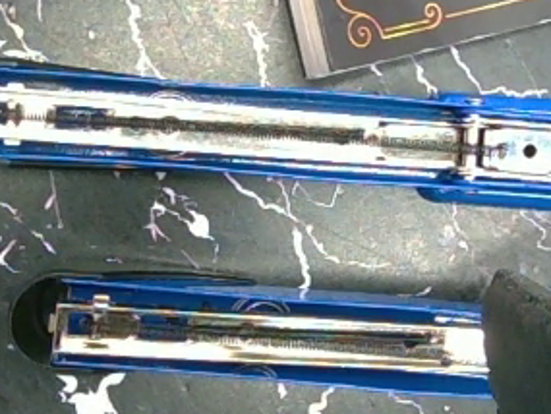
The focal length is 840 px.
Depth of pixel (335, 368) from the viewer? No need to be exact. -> About 0.22 m from the camera.
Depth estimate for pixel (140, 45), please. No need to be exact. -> Approximately 0.23 m.
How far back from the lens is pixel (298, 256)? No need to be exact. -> About 0.25 m.
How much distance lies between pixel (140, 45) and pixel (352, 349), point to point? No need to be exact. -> They're about 0.10 m apart.
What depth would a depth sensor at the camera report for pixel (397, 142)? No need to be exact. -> Estimated at 0.23 m.
